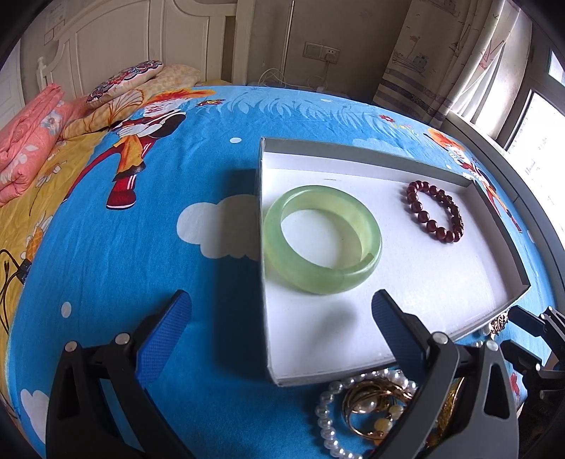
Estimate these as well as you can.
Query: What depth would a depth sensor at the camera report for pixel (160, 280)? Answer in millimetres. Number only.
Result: 117
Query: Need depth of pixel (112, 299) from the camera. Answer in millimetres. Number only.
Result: 102
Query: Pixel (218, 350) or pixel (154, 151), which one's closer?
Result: pixel (218, 350)
